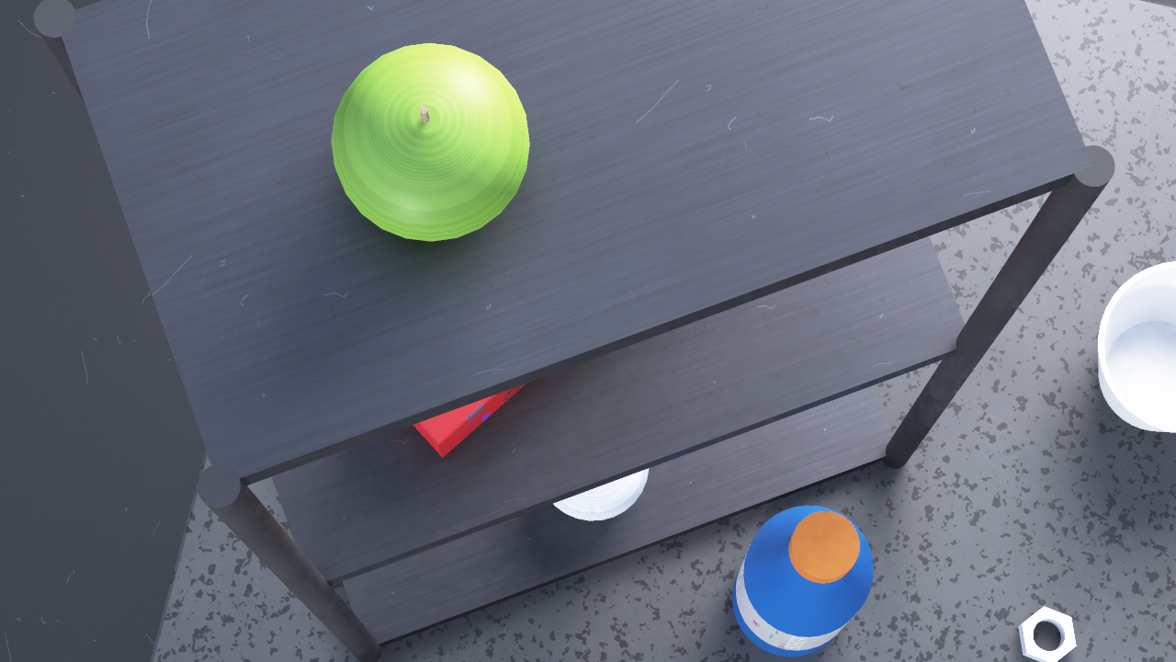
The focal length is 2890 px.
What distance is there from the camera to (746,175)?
2.987 feet

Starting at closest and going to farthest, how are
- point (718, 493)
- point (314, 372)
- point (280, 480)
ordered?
1. point (314, 372)
2. point (280, 480)
3. point (718, 493)

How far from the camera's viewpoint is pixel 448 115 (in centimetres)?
85.7

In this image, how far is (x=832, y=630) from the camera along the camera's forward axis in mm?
1364

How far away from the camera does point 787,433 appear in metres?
1.494

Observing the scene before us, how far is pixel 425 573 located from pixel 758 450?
7.17 inches

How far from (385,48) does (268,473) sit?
0.140 meters

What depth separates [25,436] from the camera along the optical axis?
2291 mm

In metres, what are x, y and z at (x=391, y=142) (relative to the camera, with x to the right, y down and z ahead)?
(-0.058, -0.056, 0.857)

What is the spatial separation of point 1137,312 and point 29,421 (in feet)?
3.544

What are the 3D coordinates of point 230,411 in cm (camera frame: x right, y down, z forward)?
(-11.1, 2.5, 89.6)

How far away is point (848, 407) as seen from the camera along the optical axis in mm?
1496

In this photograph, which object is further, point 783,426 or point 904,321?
point 783,426

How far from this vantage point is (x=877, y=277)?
3.960 ft

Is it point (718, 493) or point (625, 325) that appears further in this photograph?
point (718, 493)

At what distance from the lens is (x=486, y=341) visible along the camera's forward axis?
0.900 m

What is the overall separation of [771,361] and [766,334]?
0.46 inches
